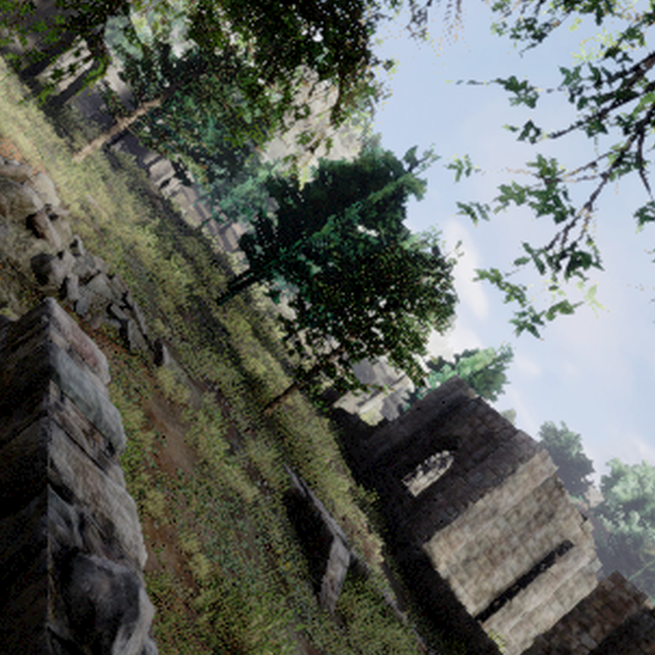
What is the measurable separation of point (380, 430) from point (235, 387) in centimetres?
1406

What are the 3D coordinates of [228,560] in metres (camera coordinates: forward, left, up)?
(12.07, 1.70, -3.76)

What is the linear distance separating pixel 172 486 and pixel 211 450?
7.72 feet

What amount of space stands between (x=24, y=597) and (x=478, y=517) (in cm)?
2689

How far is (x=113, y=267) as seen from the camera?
56.3 feet

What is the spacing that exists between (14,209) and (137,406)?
4.27 meters

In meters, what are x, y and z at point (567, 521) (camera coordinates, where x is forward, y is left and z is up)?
(30.57, -9.25, -7.37)

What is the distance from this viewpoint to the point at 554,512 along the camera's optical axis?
3007 centimetres

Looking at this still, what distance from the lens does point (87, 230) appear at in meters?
16.8

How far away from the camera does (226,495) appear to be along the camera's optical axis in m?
14.1

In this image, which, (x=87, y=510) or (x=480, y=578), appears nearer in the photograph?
(x=87, y=510)

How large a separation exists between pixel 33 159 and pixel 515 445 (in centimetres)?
2091

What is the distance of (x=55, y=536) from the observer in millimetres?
2861

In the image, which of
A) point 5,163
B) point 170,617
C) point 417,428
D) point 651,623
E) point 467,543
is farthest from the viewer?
point 417,428

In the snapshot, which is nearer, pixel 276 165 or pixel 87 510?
pixel 87 510

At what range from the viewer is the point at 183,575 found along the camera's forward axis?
1056 centimetres

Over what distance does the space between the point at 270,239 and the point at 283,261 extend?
3.67 feet

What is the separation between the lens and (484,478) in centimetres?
2830

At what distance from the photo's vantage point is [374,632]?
17691mm

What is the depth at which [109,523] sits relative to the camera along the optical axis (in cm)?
350

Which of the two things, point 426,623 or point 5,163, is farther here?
point 426,623

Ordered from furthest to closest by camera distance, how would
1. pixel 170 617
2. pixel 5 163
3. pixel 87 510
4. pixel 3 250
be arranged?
pixel 5 163 > pixel 3 250 > pixel 170 617 > pixel 87 510

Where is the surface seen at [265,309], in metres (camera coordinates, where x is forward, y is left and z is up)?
(50.90, 4.64, 1.55)
